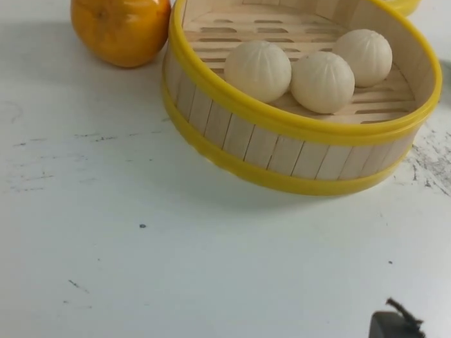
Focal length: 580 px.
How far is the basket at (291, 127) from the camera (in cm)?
42.4
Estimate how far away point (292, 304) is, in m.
0.375
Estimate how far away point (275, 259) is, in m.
0.397
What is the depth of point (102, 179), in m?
0.409
